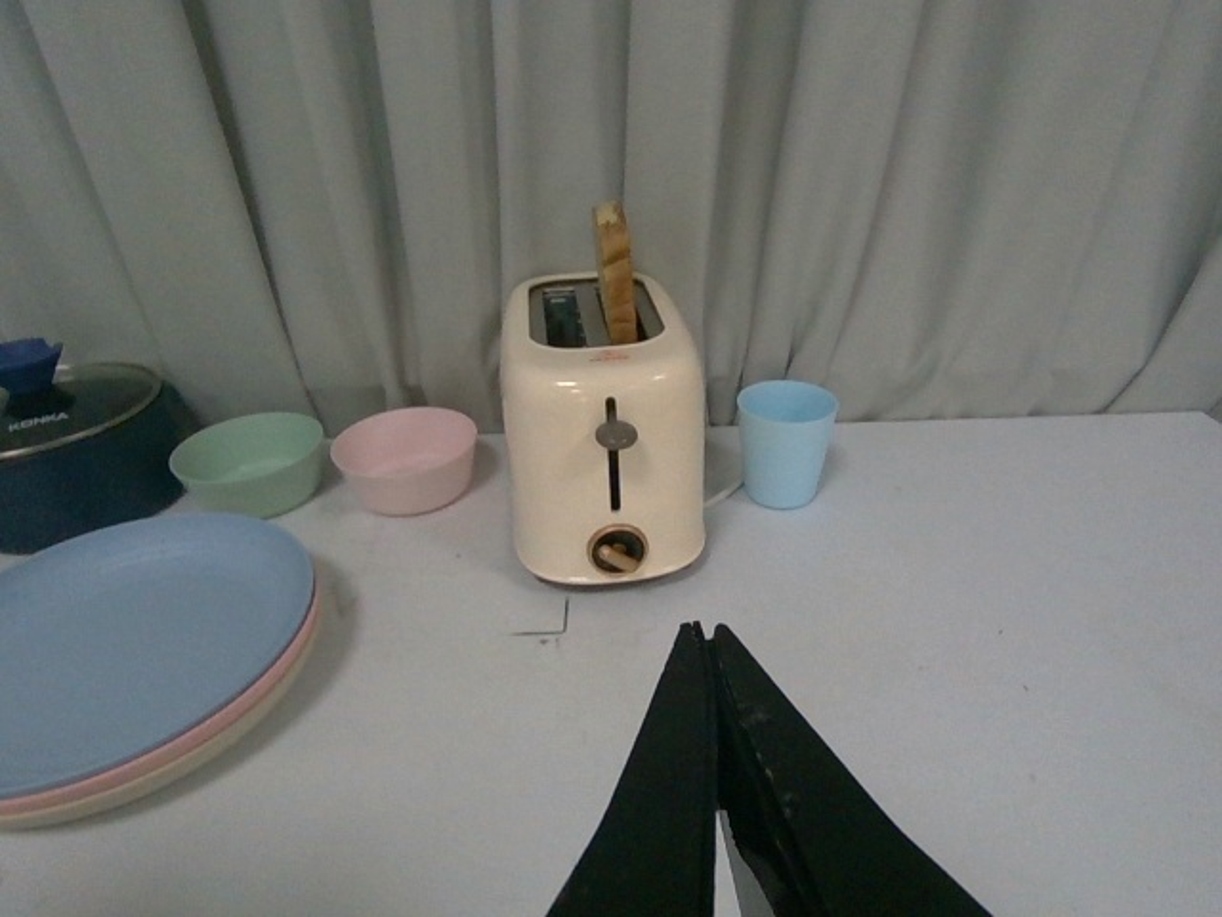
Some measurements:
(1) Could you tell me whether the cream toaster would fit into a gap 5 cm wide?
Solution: No.
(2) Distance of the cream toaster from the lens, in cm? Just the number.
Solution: 45.2
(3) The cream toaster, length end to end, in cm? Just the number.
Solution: 19.0
